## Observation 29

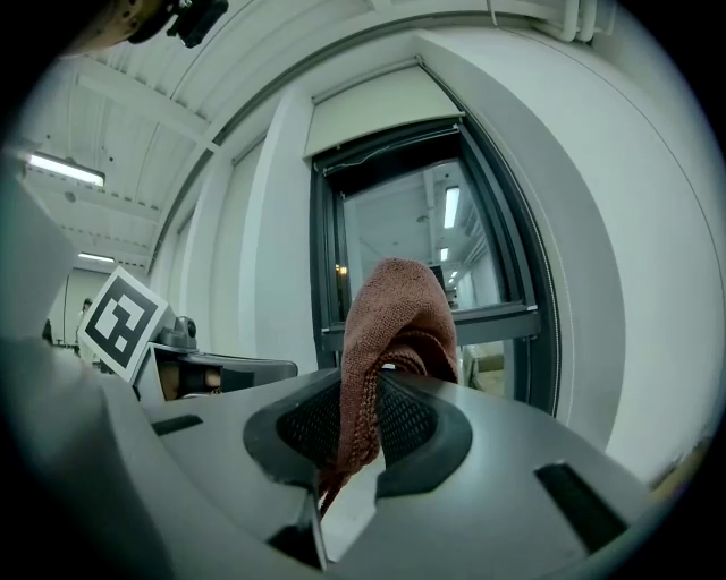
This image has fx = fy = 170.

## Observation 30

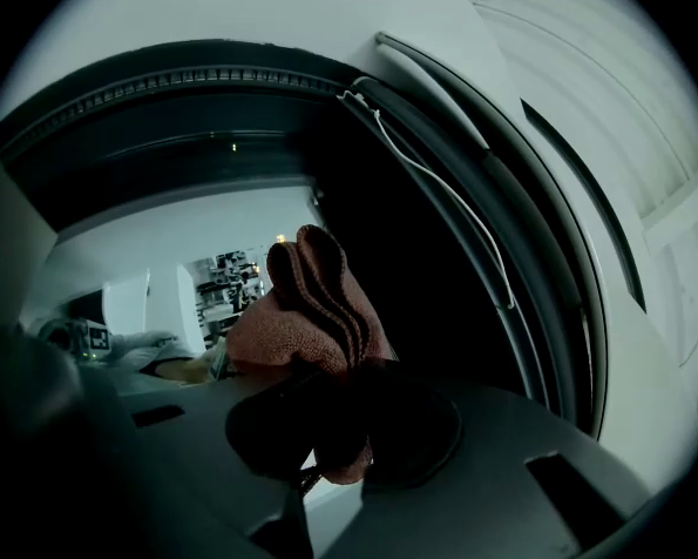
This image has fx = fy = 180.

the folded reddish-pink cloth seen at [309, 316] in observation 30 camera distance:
9.9 centimetres
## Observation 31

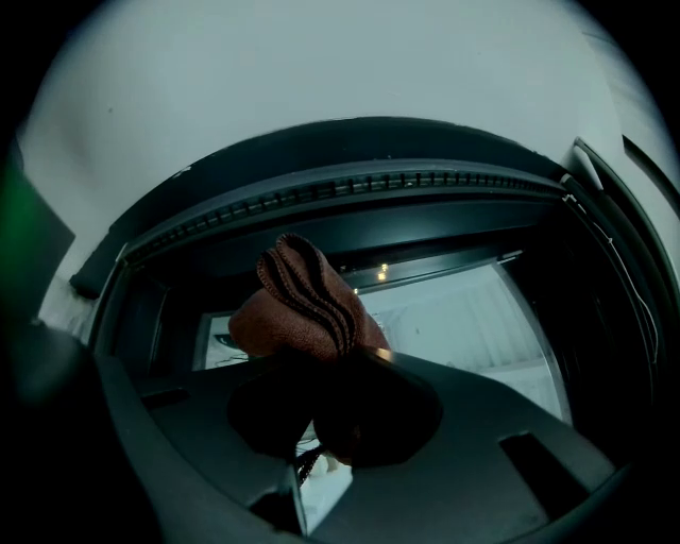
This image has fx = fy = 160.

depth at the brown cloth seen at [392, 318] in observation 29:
9.5 centimetres
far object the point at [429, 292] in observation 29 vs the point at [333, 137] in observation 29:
the point at [333, 137] in observation 29
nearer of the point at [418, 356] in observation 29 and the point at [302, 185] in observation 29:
the point at [418, 356] in observation 29
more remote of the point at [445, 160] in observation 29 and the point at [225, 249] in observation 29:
the point at [225, 249] in observation 29
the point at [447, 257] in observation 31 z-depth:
23.3 centimetres
